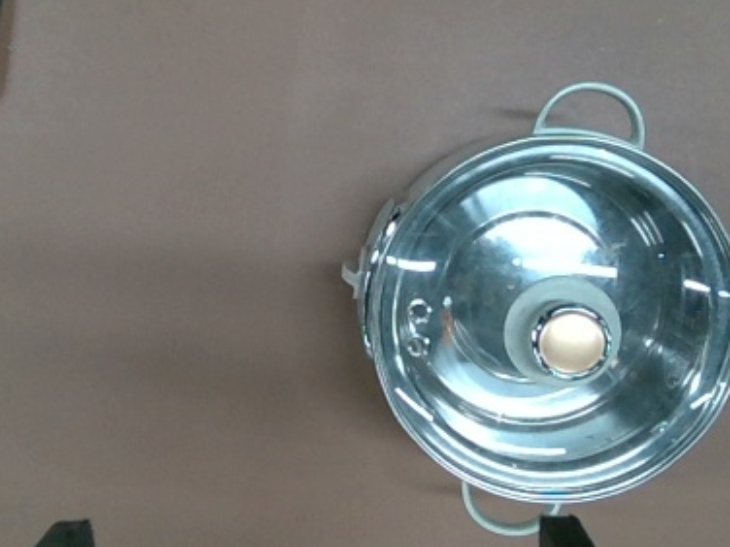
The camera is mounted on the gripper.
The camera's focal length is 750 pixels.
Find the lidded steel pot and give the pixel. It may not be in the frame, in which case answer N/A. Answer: 558,338
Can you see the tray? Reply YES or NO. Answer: NO
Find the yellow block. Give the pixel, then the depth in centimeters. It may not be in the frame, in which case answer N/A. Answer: N/A
